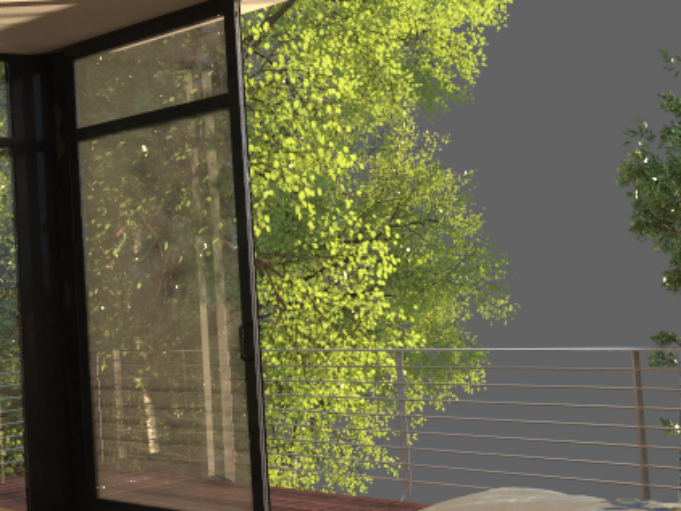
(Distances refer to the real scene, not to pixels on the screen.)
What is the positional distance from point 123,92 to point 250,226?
1.30 metres

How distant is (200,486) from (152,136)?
170 centimetres

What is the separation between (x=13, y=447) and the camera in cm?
792

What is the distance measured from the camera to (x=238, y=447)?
22.0 feet

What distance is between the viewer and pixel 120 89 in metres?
7.45

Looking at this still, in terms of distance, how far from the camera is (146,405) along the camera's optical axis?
7.38 meters

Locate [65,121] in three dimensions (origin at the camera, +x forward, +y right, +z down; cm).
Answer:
(801, -146, -73)

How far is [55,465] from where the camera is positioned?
804 centimetres

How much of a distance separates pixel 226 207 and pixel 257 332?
60cm

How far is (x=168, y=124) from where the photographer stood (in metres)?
7.08

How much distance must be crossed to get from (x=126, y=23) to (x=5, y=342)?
1.88 m

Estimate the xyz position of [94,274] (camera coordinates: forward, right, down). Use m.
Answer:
(7.76, -1.26, 0.09)

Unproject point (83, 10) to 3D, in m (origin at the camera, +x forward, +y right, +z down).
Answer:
(6.28, -1.08, -1.05)

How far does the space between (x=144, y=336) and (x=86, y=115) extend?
1255 millimetres

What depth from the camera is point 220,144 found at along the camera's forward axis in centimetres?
672

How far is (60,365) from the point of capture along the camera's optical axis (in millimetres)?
8079

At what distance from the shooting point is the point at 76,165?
7854 mm

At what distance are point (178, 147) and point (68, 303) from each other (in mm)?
1464
